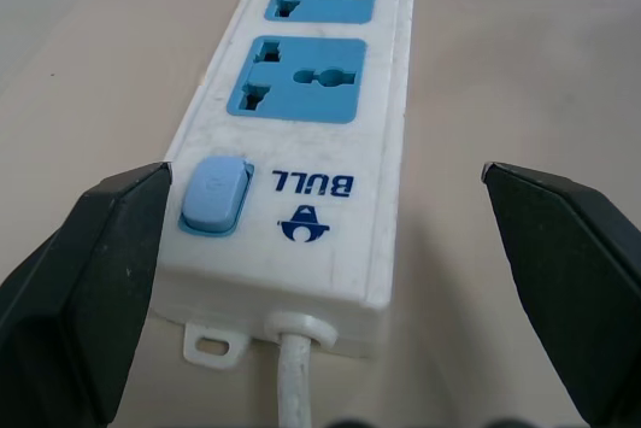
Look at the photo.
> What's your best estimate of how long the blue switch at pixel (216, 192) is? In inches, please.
close to 0.7 in
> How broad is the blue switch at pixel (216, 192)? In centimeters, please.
I'd put it at 1.2 cm.
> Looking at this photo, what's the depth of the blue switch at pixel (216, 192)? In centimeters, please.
Around 9.8 cm.
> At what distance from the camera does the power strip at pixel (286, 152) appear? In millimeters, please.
I'd say 107 mm.
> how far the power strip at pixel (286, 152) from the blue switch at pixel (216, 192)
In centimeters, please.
approx 1.9 cm
